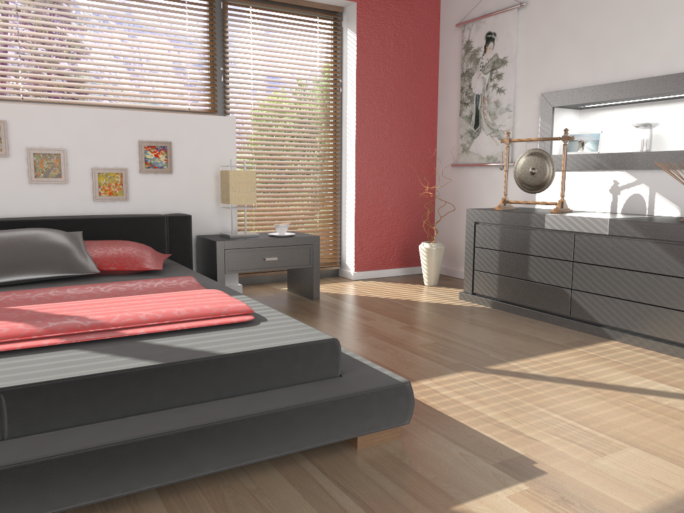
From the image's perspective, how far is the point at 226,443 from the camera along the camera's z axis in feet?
4.97

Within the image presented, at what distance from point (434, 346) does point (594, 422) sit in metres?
0.97

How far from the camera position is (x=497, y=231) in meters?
3.65

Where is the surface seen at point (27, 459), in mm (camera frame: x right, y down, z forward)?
(-692, 445, 1301)

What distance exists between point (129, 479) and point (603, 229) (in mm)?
2526

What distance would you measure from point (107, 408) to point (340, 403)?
0.62m

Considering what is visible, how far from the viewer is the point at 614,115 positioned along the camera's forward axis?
3.80 meters

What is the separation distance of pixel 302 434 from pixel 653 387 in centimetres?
149

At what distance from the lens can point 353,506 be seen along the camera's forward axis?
1461 mm

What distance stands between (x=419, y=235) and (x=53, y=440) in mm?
3870

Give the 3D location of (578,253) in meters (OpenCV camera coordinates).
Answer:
(1.26, -0.02, 3.15)

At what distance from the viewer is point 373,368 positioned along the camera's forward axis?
1933 millimetres

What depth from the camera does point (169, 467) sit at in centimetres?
145

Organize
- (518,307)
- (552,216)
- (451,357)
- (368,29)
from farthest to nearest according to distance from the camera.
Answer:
(368,29) → (518,307) → (552,216) → (451,357)

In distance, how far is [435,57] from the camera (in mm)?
4844

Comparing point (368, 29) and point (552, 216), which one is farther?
point (368, 29)

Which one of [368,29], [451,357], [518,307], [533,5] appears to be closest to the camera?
[451,357]

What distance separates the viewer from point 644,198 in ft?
11.2

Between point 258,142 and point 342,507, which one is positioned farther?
point 258,142

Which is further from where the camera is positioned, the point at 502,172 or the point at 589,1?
the point at 502,172

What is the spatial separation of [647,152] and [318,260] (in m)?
2.06

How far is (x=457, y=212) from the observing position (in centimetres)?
479

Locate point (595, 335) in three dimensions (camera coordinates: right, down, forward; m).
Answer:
(1.31, 0.41, 3.07)
